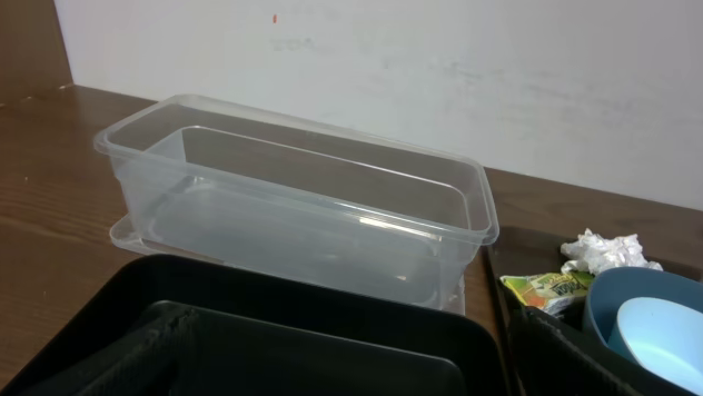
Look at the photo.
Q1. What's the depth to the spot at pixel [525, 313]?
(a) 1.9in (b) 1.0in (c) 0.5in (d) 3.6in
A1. d

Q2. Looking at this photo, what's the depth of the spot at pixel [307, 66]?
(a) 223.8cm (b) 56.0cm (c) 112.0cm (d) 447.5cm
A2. b

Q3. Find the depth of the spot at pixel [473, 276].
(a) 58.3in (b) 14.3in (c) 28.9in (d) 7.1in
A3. b

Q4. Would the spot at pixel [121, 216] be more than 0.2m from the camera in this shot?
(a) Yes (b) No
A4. a

